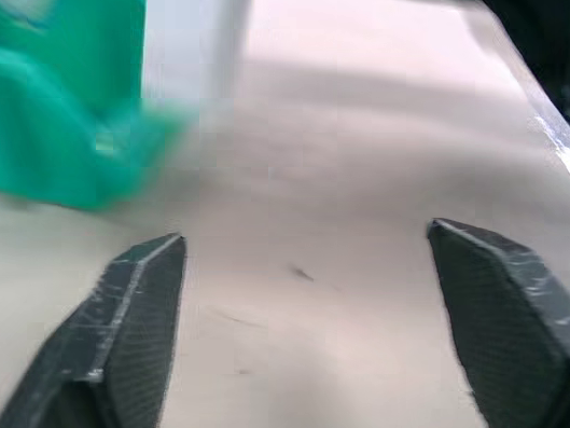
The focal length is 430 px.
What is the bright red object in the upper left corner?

It's green, not red, and too blurry to identify.

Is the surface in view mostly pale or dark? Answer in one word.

Pale

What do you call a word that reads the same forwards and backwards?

A palindrome

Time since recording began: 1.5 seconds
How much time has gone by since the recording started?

The recording started 1.5 seconds ago.

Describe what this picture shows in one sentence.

Two dark gripper fingers reach over a pale, lightly marked surface, with a blurry green object at the upper left.

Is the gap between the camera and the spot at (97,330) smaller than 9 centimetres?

yes

